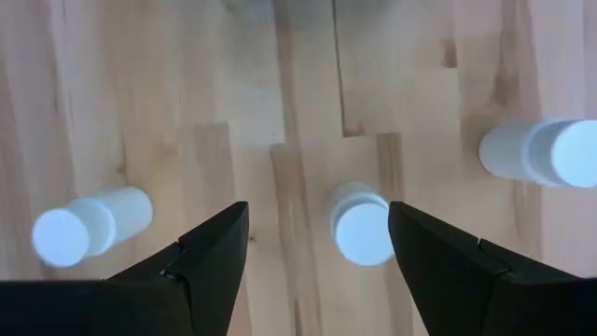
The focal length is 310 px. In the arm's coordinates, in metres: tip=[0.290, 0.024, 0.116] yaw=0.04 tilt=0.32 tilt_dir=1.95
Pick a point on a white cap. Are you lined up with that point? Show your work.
White cap: pixel (359, 206)
Where the gripper would land: (328, 181)
Gap right in the picture ≈ 0.017 m
Gap up in the picture ≈ -0.005 m
Picture right, in the arm's axes = (cos(yaw), sin(yaw)) = (cos(0.04), sin(0.04)) = (0.999, 0.040)
Picture up, in the arm's axes = (-sin(yaw), cos(yaw)) = (-0.040, 0.999)
Move = gap right × picture right + gap up × picture up = 0.017 × (0.999, 0.040) + (-0.005) × (-0.040, 0.999) = (0.017, -0.004) m
Goal = tip + move = (0.290, 0.024) + (0.017, -0.004) = (0.307, 0.020) m
Distance to move = √(0.017² + (-0.004)²) = 0.017 m
Lined up (within 0.02 m)? 0.017 < 0.02, so yes
